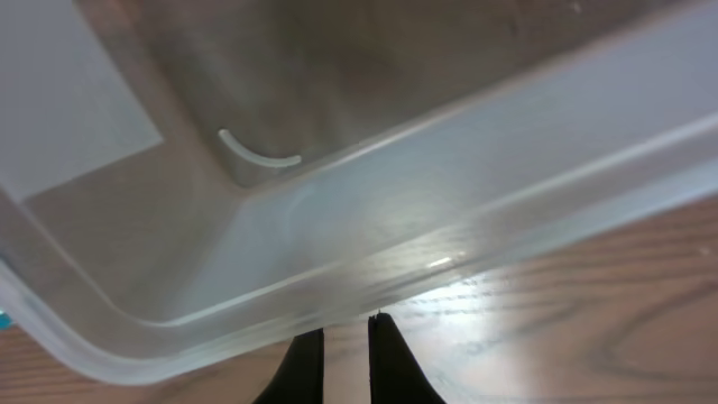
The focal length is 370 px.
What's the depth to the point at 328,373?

approximately 21.8 cm

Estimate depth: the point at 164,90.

approximately 16.0 cm

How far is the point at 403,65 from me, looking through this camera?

approximately 15.4 cm

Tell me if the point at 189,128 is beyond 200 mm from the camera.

no

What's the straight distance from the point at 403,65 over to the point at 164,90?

approximately 10.5 cm

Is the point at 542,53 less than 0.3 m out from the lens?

yes

